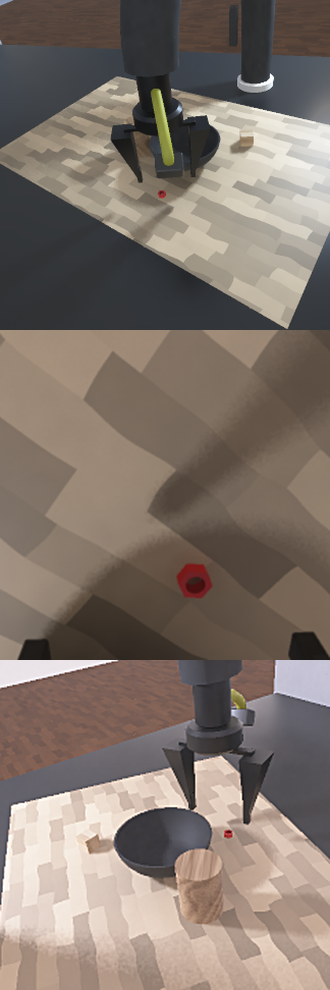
- Out of the spot at pixel <305, 629> and the spot at pixel <21, 529>, which one is the farther away?
- The spot at pixel <305, 629>
- The spot at pixel <205, 481> is how far from the camera, in millimeters?
- 145 millimeters
- please estimate depth for the nut at <197, 587>
Answer in millimeters.
- 159 millimeters
